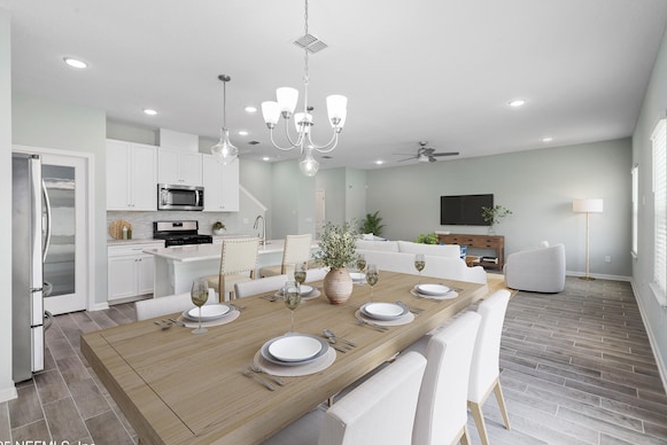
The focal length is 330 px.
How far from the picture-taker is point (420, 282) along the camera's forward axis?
2443mm

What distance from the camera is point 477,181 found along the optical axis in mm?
7738

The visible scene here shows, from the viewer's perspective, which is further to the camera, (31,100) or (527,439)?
(31,100)

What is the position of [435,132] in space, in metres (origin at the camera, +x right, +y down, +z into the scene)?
(1.71, -1.50, 5.49)

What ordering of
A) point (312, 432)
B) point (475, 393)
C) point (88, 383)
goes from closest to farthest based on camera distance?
point (312, 432), point (475, 393), point (88, 383)

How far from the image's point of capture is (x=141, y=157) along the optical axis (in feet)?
16.2

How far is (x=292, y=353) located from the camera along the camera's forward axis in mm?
1174

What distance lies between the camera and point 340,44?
2.68 metres

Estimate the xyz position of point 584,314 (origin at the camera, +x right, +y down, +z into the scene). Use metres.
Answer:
(3.12, 1.15, 4.04)

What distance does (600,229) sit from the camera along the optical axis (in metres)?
6.22

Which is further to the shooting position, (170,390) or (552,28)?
(552,28)

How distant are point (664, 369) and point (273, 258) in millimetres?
3963

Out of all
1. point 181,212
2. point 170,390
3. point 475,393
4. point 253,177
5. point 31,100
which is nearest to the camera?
point 170,390

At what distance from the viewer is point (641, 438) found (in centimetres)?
185

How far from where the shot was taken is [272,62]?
9.80ft

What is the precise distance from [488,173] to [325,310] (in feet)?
23.1

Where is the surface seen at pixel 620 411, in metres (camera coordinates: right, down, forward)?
(1.85, 1.22, 2.10)

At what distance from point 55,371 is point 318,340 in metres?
2.63

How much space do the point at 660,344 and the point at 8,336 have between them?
4918 millimetres

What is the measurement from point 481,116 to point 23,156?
496 centimetres

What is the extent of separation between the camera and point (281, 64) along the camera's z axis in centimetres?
303

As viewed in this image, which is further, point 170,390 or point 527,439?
point 527,439

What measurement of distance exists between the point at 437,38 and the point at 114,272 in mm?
4711
